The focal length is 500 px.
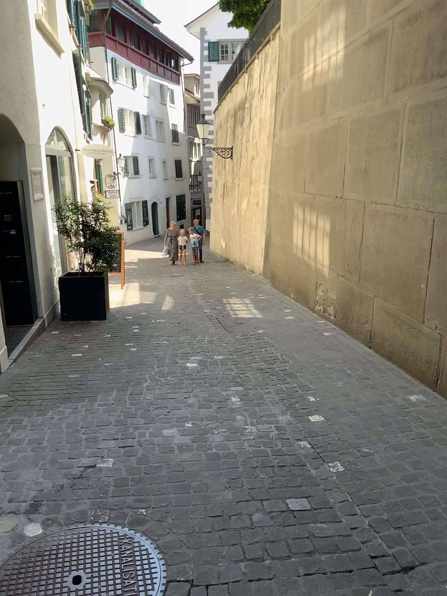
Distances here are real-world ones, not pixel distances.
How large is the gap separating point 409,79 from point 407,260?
4.92ft

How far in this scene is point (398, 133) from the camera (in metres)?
4.31

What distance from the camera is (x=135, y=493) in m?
2.62

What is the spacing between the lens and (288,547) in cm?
223

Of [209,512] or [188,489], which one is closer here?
[209,512]

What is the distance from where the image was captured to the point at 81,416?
3.54 m

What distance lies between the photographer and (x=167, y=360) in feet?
15.8

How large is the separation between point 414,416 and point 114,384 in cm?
237

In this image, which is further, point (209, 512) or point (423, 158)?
point (423, 158)

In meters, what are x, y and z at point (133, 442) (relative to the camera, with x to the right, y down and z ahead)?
(-0.59, 0.93, 3.16)

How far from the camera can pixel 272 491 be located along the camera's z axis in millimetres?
2660

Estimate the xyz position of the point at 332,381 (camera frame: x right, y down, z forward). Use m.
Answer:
(0.92, 0.73, 4.22)

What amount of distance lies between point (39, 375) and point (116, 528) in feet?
7.74

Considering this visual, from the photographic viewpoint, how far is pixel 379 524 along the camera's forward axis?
238cm

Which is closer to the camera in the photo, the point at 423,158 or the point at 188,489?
the point at 188,489

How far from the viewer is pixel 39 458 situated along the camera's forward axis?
2961 millimetres

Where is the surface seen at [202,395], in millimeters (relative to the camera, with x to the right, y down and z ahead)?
(-174, 794, 3953)

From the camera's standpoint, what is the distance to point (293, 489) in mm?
2678

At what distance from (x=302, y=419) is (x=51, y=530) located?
1830 millimetres

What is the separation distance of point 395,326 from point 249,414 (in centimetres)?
170

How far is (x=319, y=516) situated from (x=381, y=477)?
0.52 meters

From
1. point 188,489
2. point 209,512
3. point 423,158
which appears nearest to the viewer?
point 209,512

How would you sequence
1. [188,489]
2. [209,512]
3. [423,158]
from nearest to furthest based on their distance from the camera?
1. [209,512]
2. [188,489]
3. [423,158]
